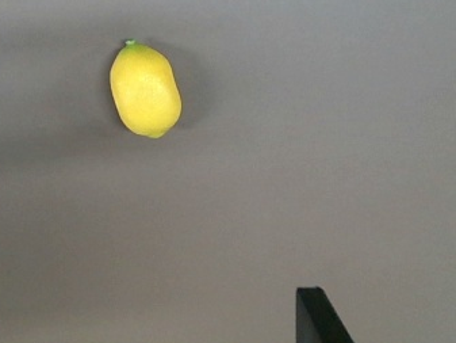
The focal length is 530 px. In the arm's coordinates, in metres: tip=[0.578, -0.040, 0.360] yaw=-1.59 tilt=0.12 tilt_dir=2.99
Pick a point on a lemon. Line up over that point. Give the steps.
Lemon: pixel (145, 92)
Going straight down, the gripper lands at: (167, 89)
Error right in the picture: about -0.019 m
Error up in the picture: about -0.002 m
Picture right, in the arm's axes = (cos(yaw), sin(yaw)) = (cos(-1.59), sin(-1.59)) = (-0.019, -1.000)
Picture up, in the arm's axes = (-sin(yaw), cos(yaw)) = (1.000, -0.019)
Move = error right * picture right + error up * picture up = -0.019 * (-0.019, -1.000) + (-0.002) * (1.000, -0.019) = (-0.002, 0.019) m
Target = tip + move = (0.578, -0.040) + (-0.002, 0.019) = (0.576, -0.021) m
Length of the move = sqrt((-0.002)^2 + 0.019^2) = 0.019 m
Lined up already (within 0.02 m)? 0.019 < 0.02, so yes
